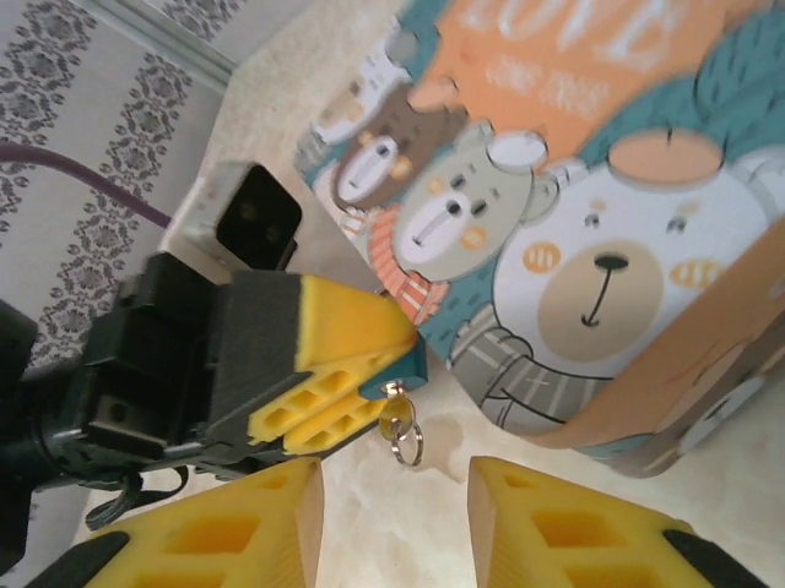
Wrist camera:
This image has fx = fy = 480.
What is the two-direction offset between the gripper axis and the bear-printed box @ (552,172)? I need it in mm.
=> It's 39 mm right and 49 mm up in the gripper's frame.
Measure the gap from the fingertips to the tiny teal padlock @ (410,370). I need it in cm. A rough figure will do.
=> Estimated at 7 cm.
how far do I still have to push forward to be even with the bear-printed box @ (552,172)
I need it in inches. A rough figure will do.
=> The bear-printed box @ (552,172): 2 in.
